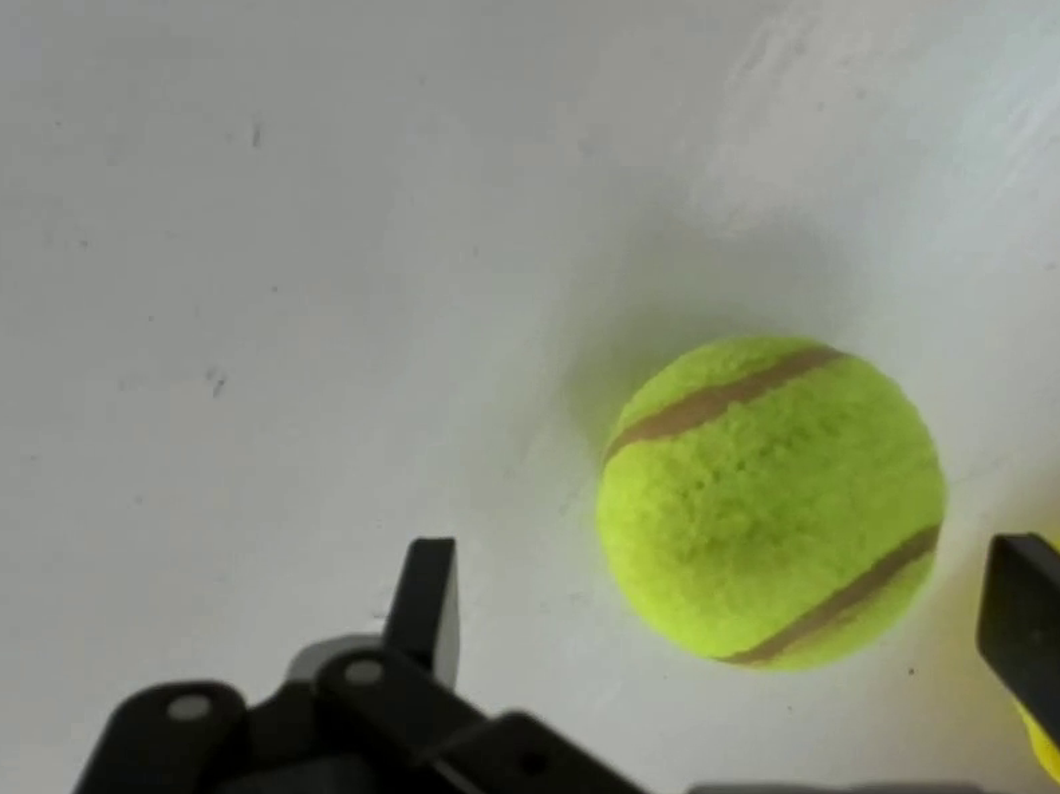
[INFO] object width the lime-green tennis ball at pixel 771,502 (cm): 6.2
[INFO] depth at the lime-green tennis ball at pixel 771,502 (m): 0.168
